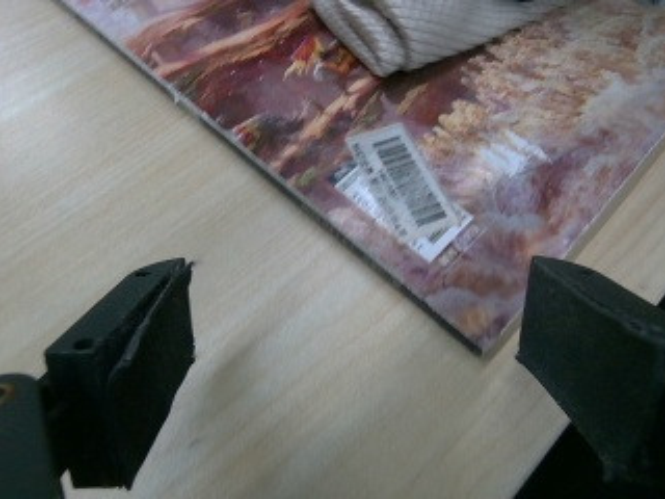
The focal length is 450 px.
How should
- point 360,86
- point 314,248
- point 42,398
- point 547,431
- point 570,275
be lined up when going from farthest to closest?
point 360,86
point 314,248
point 547,431
point 570,275
point 42,398

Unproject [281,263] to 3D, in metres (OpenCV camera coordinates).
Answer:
(-0.014, 0.004, 0.127)

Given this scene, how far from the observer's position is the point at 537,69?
6.07 inches

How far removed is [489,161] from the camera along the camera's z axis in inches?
5.35

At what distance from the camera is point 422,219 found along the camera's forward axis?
12.6 cm

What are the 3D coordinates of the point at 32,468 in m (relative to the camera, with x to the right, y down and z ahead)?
(-0.032, 0.023, 0.047)

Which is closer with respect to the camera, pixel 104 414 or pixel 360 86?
pixel 104 414

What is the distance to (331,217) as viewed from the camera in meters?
0.127

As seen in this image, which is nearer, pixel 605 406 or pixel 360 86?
pixel 605 406

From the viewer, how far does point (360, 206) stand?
0.128 meters

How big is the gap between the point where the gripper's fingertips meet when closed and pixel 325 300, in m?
0.014

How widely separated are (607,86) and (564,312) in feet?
0.361

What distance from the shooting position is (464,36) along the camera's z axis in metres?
0.154

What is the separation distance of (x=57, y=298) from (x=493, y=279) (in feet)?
0.387

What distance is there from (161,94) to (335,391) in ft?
0.389

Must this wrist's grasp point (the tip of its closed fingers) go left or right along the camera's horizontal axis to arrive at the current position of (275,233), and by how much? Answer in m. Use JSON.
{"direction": "left", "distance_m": 0.024}

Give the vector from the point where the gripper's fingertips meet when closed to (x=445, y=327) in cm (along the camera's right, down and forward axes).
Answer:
(2.2, 1.2, 0.2)

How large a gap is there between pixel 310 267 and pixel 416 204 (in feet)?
0.114

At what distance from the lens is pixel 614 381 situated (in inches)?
2.63

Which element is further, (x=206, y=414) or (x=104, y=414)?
(x=206, y=414)

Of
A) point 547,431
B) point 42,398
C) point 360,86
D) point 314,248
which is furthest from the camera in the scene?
point 360,86

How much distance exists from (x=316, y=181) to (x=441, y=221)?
3.7 centimetres

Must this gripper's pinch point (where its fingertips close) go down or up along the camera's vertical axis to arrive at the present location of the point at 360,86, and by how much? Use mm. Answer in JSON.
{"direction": "up", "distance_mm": 62}

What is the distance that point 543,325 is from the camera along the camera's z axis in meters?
0.084

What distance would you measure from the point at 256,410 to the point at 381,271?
0.156 feet

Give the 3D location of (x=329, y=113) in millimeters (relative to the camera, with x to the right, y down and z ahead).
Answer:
(-1, -44, 145)

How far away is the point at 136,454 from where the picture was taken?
0.068 metres
